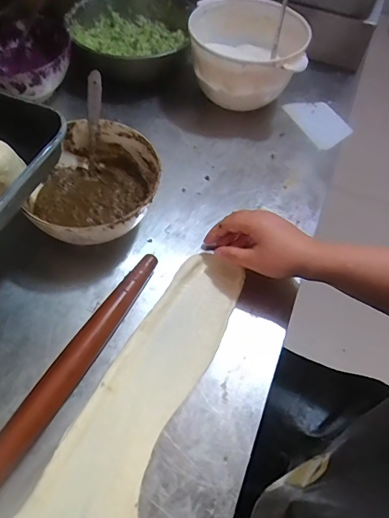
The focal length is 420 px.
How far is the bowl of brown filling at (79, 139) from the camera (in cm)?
53.4
